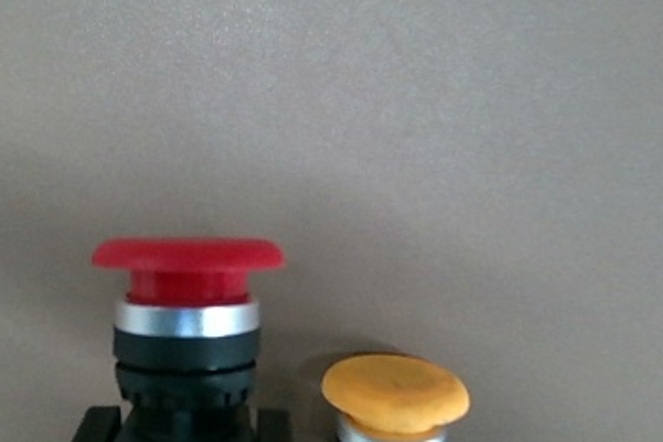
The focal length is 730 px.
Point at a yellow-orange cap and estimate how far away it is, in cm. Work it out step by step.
Location: (400, 395)
Endpoints: (324, 396), (468, 396)
Span in the image = 468 - 324 = 144 px
True span: about 3.7 cm
Distance = focal length * true span / span in the image = 730 * 3.7 / 144 = 18.8 cm
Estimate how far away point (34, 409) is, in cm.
22.0
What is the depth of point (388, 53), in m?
0.207
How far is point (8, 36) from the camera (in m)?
0.210
